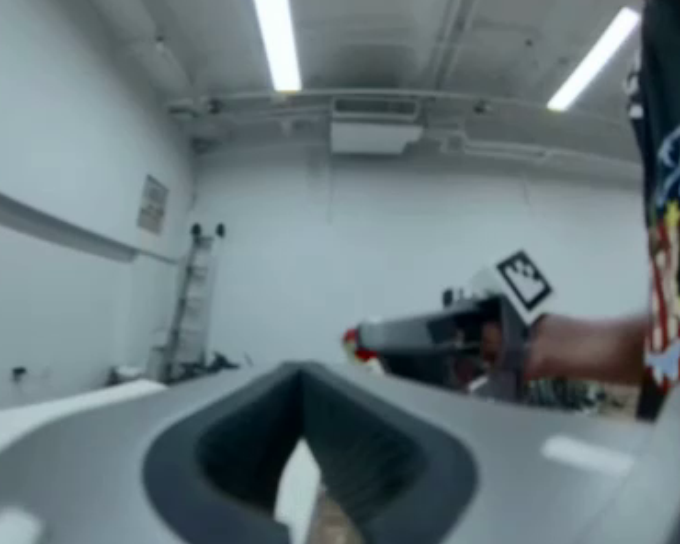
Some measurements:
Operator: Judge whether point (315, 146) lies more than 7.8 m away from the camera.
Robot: no
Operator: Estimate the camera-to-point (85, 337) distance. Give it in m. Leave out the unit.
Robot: 1.72
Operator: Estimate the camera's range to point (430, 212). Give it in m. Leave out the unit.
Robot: 3.30
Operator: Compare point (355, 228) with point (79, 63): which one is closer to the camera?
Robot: point (79, 63)
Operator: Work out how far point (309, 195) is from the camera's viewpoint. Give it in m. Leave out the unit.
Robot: 3.26
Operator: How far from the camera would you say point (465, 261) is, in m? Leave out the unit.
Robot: 3.23
